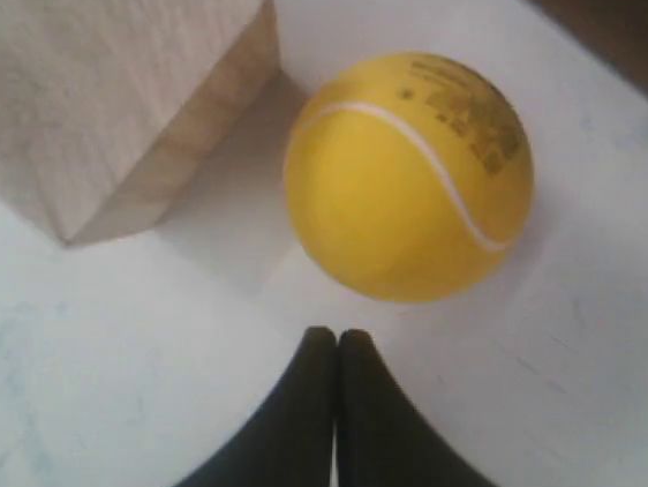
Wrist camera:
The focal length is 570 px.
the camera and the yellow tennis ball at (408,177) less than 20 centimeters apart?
yes

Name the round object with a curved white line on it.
A yellow tennis-style ball

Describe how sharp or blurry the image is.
The image is soft and somewhat blurry overall.

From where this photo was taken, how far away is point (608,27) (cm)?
About 17.4 centimeters.

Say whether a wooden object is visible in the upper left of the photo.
Yes, a wooden object is visible in the upper left.

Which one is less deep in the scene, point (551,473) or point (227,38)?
point (227,38)

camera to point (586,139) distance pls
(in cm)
About 17.7 centimeters from the camera.

